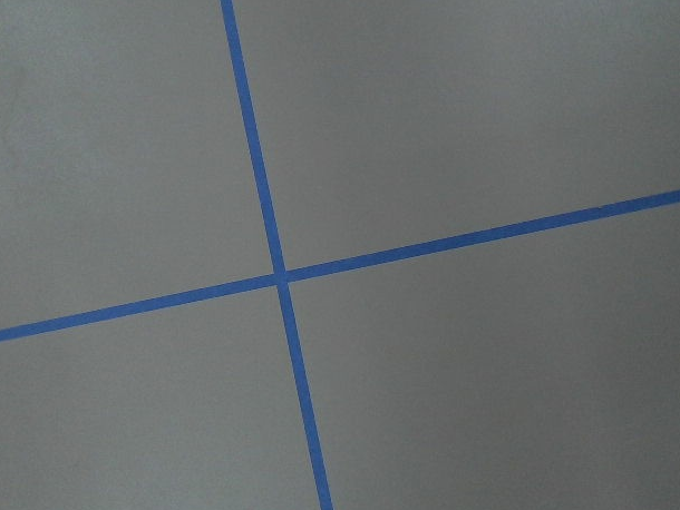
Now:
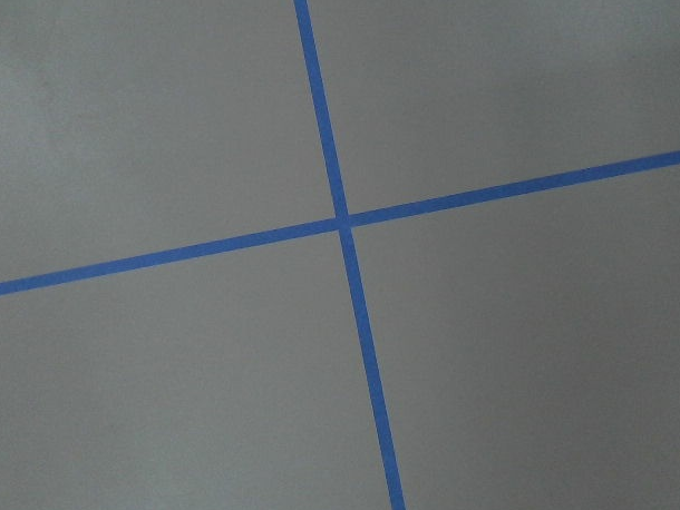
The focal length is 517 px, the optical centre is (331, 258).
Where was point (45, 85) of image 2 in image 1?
[8, 153]
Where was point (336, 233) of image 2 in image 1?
[274, 287]
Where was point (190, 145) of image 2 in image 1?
[141, 208]
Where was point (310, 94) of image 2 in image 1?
[249, 160]
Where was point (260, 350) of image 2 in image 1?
[207, 394]
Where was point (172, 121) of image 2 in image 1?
[125, 186]
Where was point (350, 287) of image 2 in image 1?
[288, 337]
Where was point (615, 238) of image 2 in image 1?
[526, 291]
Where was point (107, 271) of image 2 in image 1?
[68, 323]
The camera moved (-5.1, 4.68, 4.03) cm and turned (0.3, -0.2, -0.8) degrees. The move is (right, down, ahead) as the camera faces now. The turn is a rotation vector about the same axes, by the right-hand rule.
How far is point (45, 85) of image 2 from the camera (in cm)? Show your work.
Match in image 1: (8, 153)
Lens distortion: small
Corrected for the turn = (8, 153) rotated by (-0.3, 0.2, 0.8) degrees = (12, 152)
Parallax in y = 152 - 85 = 67 px
Pixels from centre = 152 - 258 = -106 px
Depth = (focal length * move down - pixels from centre * move ahead) / parallax = (517 * 4.68 - (-106) * 4.03) / 67 = (2419.56 - (-427.18)) / 67 = 2846.74 / 67 = 42.5 cm
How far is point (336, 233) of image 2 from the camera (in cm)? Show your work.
Match in image 1: (274, 287)
Lens distortion: small
Corrected for the turn = (274, 287) rotated by (-0.3, 0.2, 0.8) degrees = (275, 289)
Parallax in x = 275 - 336 = -61 px
Pixels from centre = 275 - 331 = -56 px
Depth = (focal length * move right - pixels from centre * move ahead) / parallax = (517 * (-5.1) - (-56) * 4.03) / (-61) = (-2636.7 - (-225.68)) / (-61) = -2411.02 / (-61) = 39.5 cm
